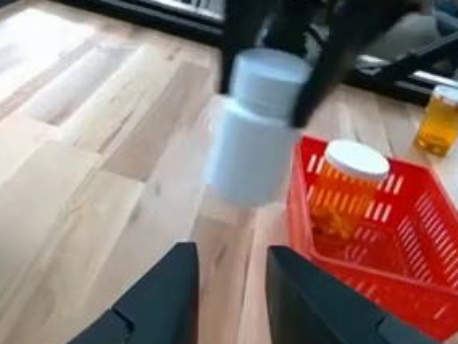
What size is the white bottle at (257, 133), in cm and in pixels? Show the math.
Actual span ≈ 7.5 cm
Endpoints: (239, 203), (280, 51)
Span in pixels = √((280 - 239)² + (203 - 51)²) = 157 px
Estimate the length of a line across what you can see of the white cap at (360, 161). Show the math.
Actual span ≈ 4.4 cm
Endpoints: (325, 150), (388, 171)
Span in pixels = √((388 - 325)² + (171 - 150)²) = 66 px
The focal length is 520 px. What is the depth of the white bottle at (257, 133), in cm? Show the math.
Distance from the camera = focal length × actual span / span in pixels = 520 × 7.5 / 157 = 24.8 cm
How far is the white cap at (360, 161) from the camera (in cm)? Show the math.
Distance from the camera = focal length × actual span / span in pixels = 520 × 4.4 / 66 = 34.7 cm
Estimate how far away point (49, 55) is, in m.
0.567
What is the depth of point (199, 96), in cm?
56.8
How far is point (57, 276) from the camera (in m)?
0.301
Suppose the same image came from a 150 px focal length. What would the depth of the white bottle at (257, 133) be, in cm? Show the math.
Distance from the camera = focal length × actual span / span in pixels = 150 × 7.5 / 157 = 7.2 cm
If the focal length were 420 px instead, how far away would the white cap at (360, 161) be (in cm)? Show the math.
Distance from the camera = focal length × actual span / span in pixels = 420 × 4.4 / 66 = 28.0 cm
